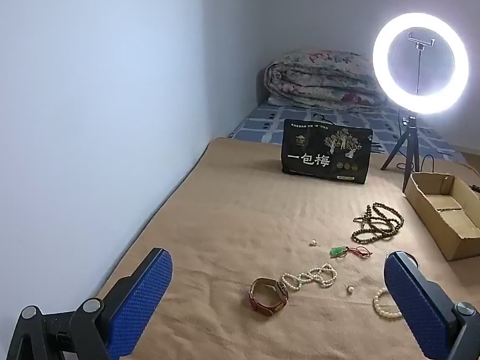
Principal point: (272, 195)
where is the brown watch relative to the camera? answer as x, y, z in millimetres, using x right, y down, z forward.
(-9, 190, 341)
